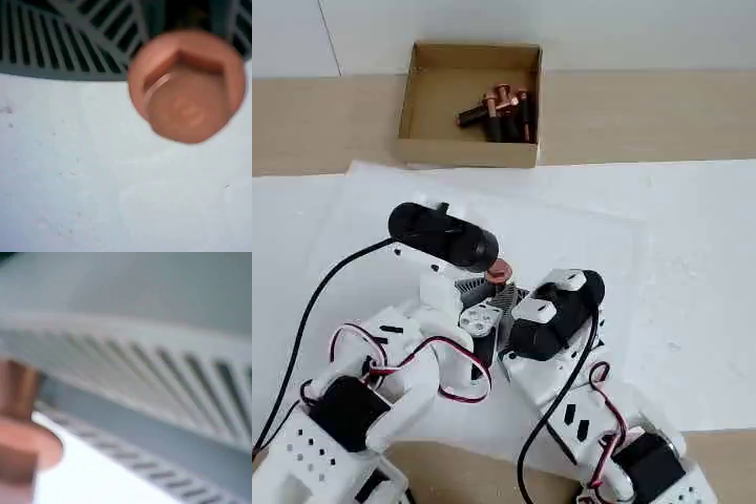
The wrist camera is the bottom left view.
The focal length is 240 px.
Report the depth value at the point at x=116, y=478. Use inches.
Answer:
9.3 inches
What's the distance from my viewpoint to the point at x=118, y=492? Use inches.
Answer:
8.9 inches
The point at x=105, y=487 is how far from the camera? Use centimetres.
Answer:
23.2 centimetres
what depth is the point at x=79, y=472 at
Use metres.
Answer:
0.246 metres
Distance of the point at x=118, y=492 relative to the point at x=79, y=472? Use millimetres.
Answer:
45 millimetres
